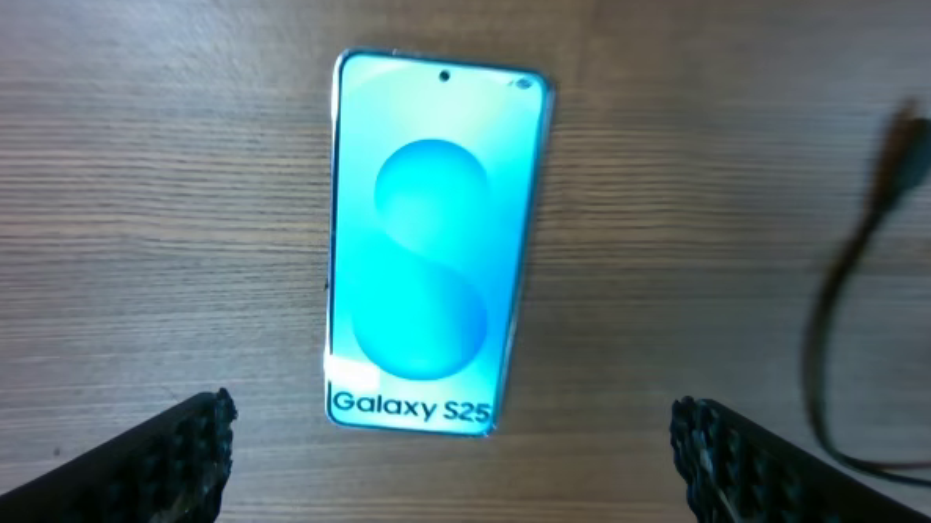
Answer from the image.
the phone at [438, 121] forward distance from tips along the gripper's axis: 9.6 centimetres
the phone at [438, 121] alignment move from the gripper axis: left: 0.7 centimetres, up: 3.4 centimetres
